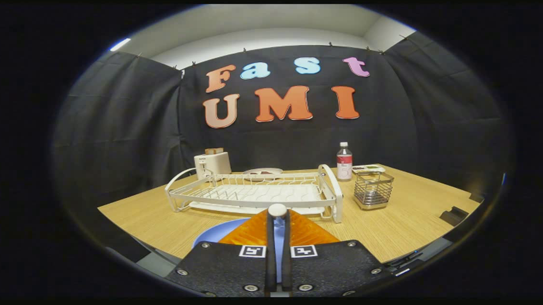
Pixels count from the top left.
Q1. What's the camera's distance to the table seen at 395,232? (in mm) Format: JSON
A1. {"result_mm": 172}

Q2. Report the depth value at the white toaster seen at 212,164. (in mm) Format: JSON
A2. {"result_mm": 704}

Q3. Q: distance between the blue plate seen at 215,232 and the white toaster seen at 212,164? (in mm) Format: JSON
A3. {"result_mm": 521}

